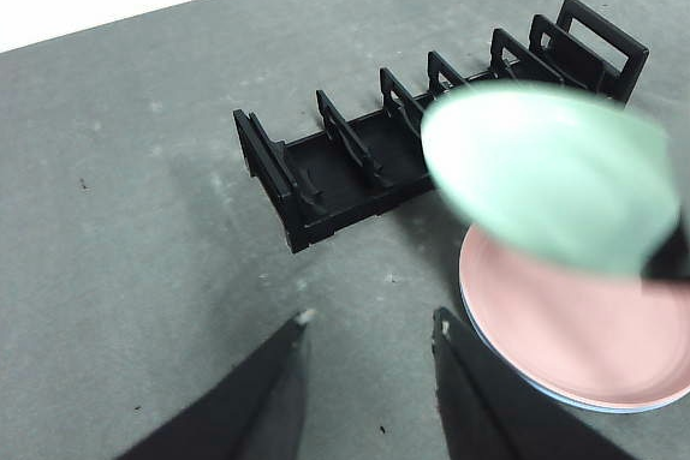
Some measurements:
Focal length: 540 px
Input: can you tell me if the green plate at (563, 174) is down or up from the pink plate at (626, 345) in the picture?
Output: up
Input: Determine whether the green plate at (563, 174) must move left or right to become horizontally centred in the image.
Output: left
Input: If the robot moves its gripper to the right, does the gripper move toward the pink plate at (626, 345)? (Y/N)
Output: Y
